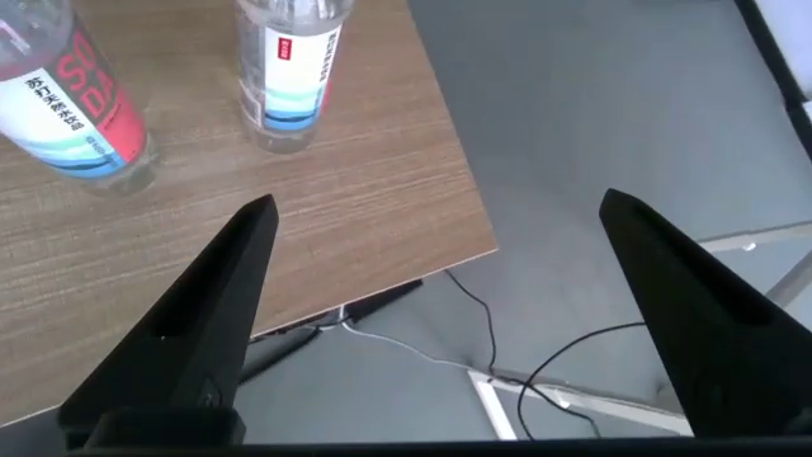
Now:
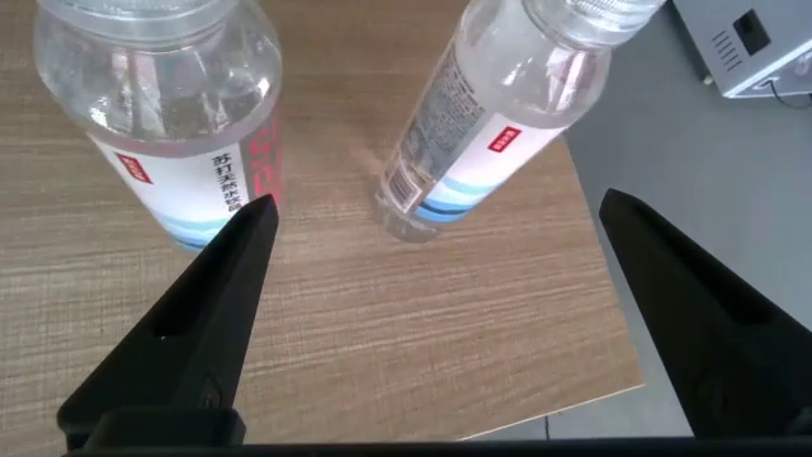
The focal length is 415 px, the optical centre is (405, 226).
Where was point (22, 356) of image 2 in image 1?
out of view
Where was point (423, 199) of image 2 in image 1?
[265, 111]
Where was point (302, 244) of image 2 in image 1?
[184, 166]
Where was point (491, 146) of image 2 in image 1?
[280, 56]
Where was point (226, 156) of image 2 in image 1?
[38, 80]
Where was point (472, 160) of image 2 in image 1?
[275, 70]
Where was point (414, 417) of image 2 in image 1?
[297, 291]
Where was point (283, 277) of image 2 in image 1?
[171, 195]
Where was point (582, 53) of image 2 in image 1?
out of view
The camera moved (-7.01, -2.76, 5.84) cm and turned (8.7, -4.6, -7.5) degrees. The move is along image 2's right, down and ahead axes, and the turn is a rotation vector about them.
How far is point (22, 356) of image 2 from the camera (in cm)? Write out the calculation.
In image 1: out of view, so can't triangulate
Depth by eye ~ 20.2 cm
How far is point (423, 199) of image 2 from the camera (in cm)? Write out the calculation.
In image 1: (265, 111)
Lens distortion: small
Without the rotation = (265, 111) rotated by (-8.7, 4.6, 7.5) degrees = (316, 164)
Shift in x = 316 - 423 = -107 px
Pixels from centre = 316 - 405 = -89 px
Depth = (focal length * move right - pixels from centre * move ahead) / shift = (415 * (-7.01) - (-89) * 5.84) / (-107) = (-2909.15 - (-519.76)) / (-107) = -2389.39 / (-107) = 22.3 cm
